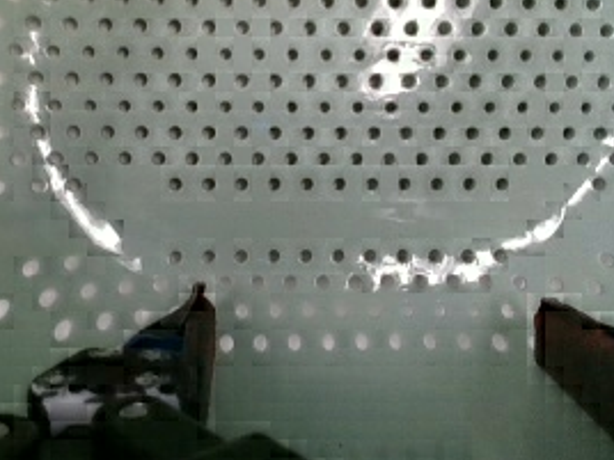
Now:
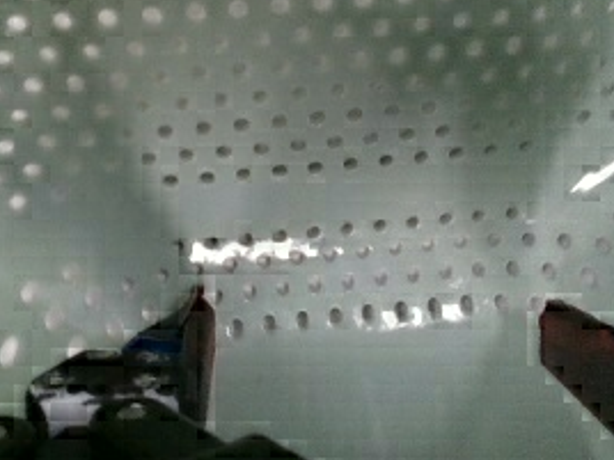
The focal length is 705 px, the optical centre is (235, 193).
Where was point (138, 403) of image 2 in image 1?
on the gripper
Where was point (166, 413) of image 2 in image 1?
on the gripper
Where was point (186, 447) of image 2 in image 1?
on the gripper
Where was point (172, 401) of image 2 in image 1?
on the gripper
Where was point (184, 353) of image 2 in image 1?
on the gripper
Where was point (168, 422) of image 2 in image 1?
on the gripper
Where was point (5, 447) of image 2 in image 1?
on the gripper
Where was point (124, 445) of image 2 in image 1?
on the gripper
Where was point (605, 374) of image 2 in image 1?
on the gripper
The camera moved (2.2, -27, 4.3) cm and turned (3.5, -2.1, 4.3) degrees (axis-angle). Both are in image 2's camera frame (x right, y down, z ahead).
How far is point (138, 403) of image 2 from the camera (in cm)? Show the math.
In image 1: it moves with the camera, so can't triangulate
Depth ~ 10.5 cm
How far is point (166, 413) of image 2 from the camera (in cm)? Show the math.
In image 1: it moves with the camera, so can't triangulate
Depth ~ 10.4 cm
